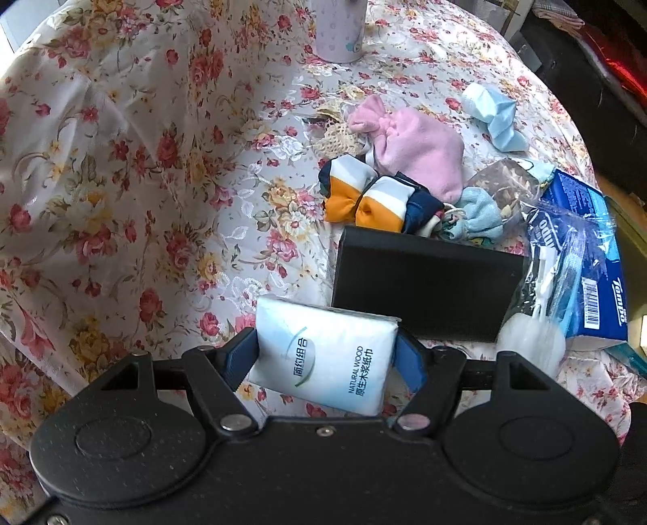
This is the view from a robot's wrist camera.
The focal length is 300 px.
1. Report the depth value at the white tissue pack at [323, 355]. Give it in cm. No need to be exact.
I'd say 13 centimeters.
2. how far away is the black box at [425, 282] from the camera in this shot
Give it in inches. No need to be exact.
The camera is 7 inches from the black box at [425, 282].
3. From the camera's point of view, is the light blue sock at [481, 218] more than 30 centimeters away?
no
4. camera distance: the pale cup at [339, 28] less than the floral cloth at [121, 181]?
no
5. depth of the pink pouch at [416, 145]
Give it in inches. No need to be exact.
Somewhere near 8 inches.
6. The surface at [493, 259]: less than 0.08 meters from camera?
no
